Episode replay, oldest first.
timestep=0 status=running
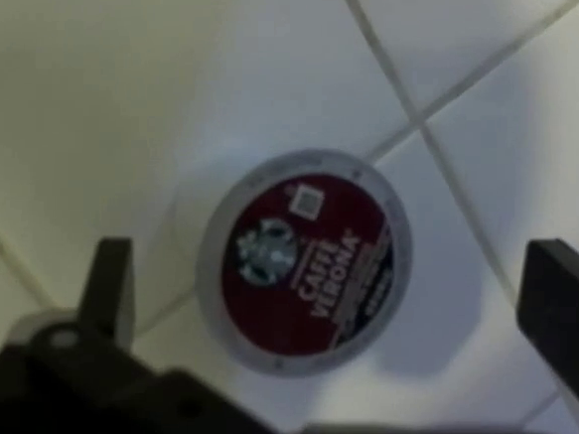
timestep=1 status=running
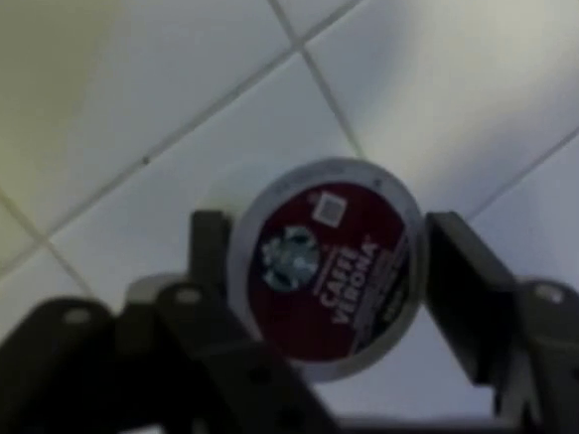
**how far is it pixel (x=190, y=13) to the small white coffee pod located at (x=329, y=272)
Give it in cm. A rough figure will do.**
11 centimetres

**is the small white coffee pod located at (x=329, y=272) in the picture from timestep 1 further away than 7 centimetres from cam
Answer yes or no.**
Yes

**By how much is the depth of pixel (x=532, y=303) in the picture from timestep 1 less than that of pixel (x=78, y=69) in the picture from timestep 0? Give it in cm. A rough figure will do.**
4 centimetres

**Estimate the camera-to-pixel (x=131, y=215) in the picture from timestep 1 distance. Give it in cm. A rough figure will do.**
25 centimetres

